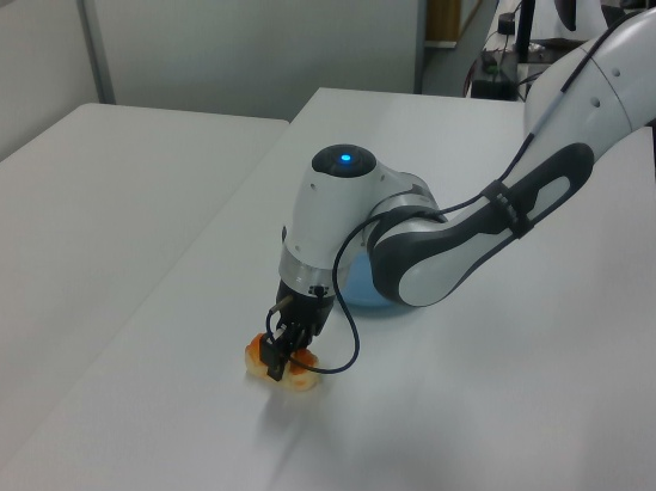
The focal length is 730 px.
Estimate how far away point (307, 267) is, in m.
0.863
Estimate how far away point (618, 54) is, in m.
0.739
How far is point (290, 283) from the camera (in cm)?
89.2
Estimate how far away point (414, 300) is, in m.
0.792
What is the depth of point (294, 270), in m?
0.877
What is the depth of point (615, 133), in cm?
75.8
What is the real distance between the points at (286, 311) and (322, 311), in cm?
4.6
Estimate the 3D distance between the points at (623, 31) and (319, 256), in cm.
39.4
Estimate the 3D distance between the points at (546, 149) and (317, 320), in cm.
34.5
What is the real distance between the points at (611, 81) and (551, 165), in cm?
10.5
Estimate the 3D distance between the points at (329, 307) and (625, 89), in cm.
41.2
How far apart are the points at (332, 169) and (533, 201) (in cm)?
21.2
